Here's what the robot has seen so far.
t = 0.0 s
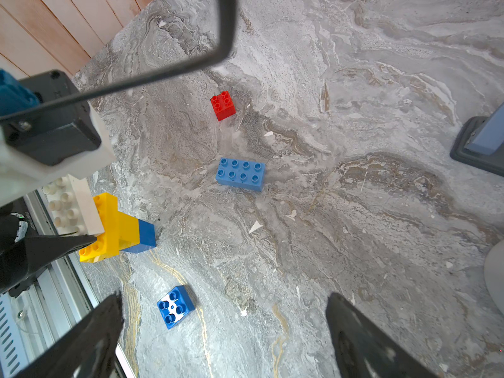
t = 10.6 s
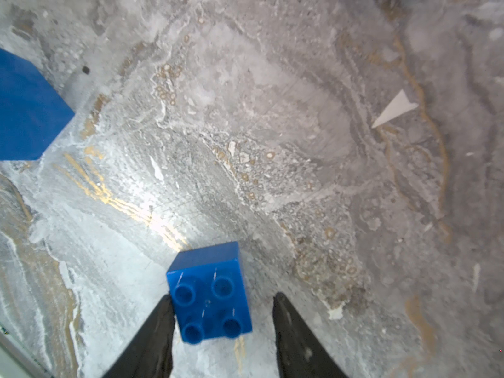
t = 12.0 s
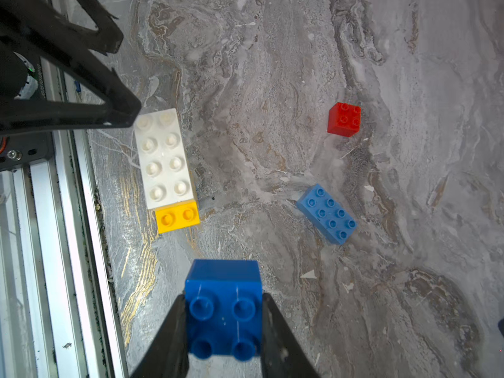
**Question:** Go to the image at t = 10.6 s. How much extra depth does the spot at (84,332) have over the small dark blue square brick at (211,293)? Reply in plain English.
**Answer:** The extra depth of the spot at (84,332) over the small dark blue square brick at (211,293) is 2.4 cm.

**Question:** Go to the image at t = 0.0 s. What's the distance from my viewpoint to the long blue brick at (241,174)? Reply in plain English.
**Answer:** The long blue brick at (241,174) sits 28.9 cm from the camera.

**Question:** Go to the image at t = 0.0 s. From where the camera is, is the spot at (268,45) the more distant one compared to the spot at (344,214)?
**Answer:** Yes

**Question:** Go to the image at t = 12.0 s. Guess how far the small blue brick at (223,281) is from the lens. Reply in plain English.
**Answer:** Seen from the camera, the small blue brick at (223,281) lies at a depth of 8.7 cm.

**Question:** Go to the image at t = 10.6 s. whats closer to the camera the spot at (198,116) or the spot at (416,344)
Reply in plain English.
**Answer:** Between the spot at (198,116) and the spot at (416,344), the one that comes first in depth is the spot at (198,116).

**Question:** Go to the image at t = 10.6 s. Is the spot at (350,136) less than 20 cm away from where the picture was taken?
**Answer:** Yes

